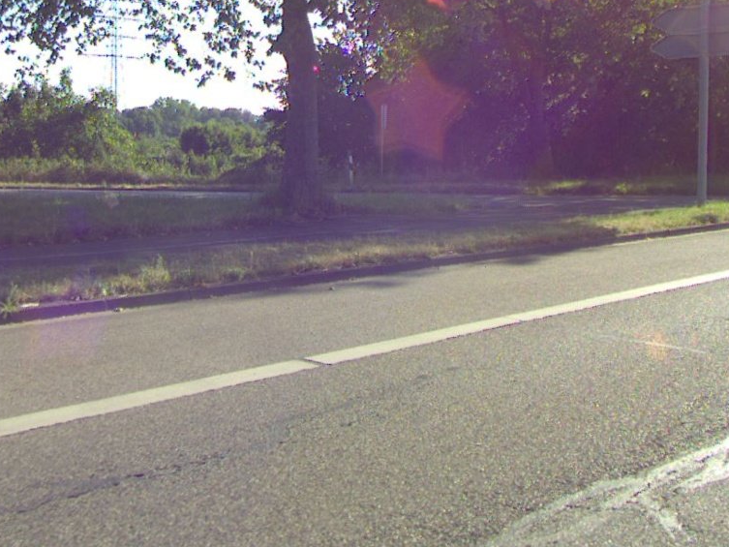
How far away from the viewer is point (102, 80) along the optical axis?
39.0m

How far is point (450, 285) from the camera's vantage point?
10485 millimetres

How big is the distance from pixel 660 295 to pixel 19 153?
32.7 metres

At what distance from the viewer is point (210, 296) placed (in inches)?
361

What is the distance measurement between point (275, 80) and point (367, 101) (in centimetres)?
3234

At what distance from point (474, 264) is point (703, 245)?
482cm

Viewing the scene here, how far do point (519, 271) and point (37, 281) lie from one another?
5.68 metres

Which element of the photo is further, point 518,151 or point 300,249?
point 518,151

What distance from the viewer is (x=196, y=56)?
19.5 metres

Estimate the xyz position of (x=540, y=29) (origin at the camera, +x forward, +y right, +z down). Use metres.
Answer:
(39.32, 6.88, -9.35)

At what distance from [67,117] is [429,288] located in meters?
31.6

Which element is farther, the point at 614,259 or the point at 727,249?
the point at 727,249

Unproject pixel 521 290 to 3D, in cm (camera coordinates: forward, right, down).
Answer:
(1033, 153, 14)

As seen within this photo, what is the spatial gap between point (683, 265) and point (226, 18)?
496 inches

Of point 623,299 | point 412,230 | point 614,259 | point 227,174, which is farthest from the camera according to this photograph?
point 227,174

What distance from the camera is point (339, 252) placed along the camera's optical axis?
453 inches

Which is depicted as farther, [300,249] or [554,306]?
[300,249]

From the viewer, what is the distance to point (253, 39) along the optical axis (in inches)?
767

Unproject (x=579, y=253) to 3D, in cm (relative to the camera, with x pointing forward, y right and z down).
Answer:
(1382, 281, -31)

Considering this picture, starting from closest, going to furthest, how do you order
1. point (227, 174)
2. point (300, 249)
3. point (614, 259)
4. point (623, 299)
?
point (623, 299), point (300, 249), point (614, 259), point (227, 174)

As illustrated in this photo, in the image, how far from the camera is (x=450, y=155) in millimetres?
39041

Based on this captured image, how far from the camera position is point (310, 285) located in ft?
33.4

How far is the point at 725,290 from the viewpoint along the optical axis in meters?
10.8
